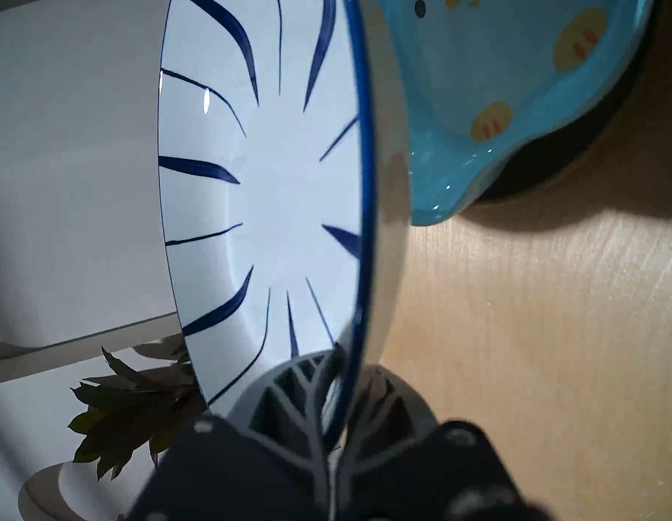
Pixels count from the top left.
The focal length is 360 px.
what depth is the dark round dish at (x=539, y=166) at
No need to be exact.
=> 6 inches
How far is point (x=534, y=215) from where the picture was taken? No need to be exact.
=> 7 inches
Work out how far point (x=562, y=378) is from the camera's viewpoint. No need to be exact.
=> 8 inches
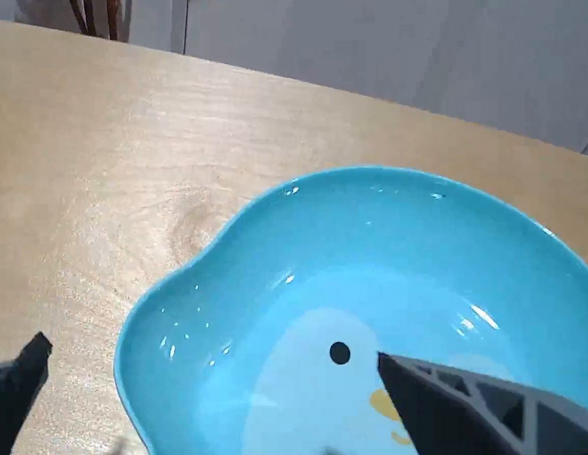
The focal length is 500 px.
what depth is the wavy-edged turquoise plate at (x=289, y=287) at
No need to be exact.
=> 10 inches
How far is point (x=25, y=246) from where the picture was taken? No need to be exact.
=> 10 inches
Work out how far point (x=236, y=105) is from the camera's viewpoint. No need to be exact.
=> 14 inches
